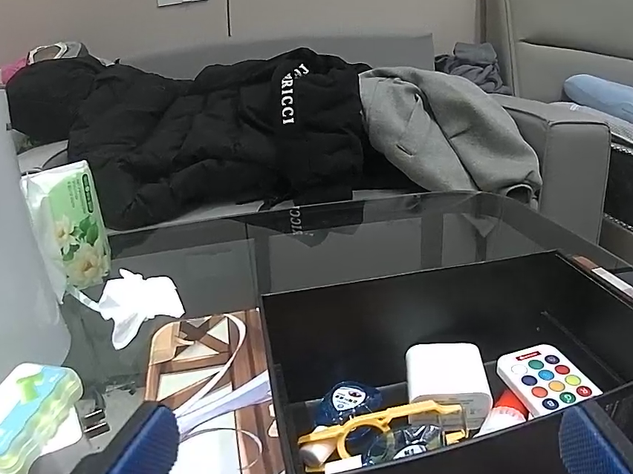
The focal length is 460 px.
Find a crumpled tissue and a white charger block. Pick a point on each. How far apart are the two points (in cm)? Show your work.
Crumpled tissue: at (140, 297), depth ~ 34.0 cm
White charger block: at (442, 373), depth ~ 22.9 cm
Difference in the image plane ~ 22.7 cm
Depth difference = 34.0 - 22.9 = 11.1 cm
Distance = sqrt(difference in the image plane**2 + depth difference**2) = sqrt(22.7**2 + 11.1**2) = 25.3 cm
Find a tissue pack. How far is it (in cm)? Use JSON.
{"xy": [73, 219], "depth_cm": 35.5}
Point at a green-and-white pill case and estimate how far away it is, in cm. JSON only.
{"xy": [21, 421], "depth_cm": 17.4}
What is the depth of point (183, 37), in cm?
124.8
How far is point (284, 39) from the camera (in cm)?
127.8
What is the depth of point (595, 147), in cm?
89.0
